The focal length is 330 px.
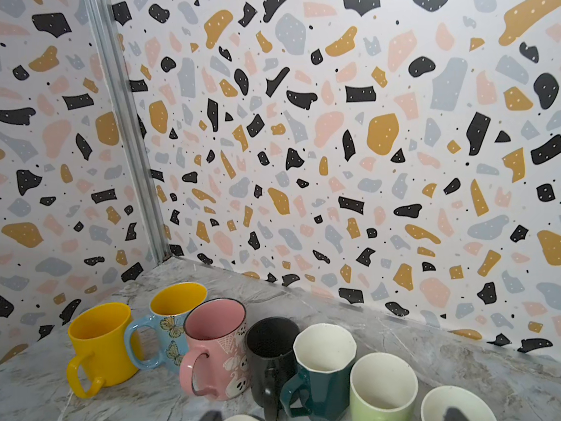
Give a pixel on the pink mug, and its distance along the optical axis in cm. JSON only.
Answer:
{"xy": [215, 344], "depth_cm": 45.1}

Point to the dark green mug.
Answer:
[323,369]

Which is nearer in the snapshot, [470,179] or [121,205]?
[470,179]

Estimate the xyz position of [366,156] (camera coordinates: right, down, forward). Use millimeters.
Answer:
(156, -88, 579)

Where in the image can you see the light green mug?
(381, 400)

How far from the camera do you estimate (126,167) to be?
85.5 centimetres

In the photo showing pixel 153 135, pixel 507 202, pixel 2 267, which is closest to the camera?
pixel 507 202

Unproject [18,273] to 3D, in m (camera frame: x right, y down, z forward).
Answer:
(-0.483, 0.117, 0.705)

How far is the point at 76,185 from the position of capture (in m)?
0.771

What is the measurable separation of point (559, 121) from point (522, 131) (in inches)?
1.80

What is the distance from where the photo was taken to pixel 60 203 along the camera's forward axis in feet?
2.459

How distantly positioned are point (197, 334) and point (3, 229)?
0.429 metres

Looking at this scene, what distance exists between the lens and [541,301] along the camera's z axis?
48.7 centimetres

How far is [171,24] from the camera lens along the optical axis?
0.699 metres

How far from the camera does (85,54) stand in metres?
0.756

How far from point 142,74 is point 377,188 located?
54.7cm

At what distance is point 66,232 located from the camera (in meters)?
0.765

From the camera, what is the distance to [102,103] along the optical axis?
31.28 inches

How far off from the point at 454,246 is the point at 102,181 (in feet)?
2.476

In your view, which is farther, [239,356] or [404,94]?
[404,94]

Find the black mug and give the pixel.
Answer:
(272,353)
